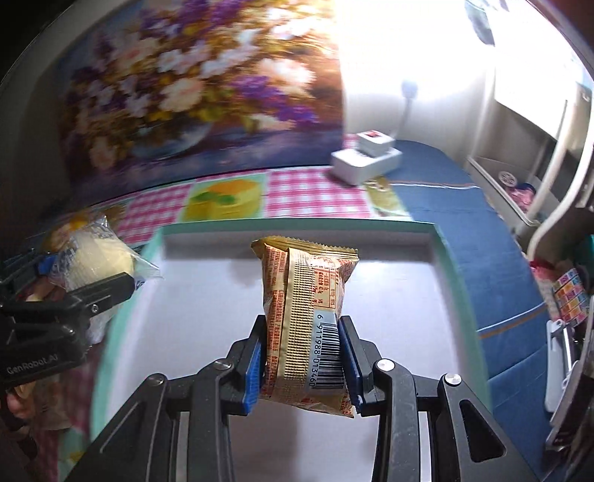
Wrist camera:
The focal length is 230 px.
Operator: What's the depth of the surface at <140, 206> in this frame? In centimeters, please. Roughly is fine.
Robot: It's 32 cm away.
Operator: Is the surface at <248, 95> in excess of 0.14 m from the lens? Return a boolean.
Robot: true
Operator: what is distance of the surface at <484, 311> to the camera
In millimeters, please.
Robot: Its depth is about 164 mm.
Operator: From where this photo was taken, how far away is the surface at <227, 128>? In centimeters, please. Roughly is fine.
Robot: About 31 cm.
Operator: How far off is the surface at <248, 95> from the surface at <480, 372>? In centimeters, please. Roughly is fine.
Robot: Looks like 41 cm.
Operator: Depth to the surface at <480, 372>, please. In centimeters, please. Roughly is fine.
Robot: 11 cm, roughly.
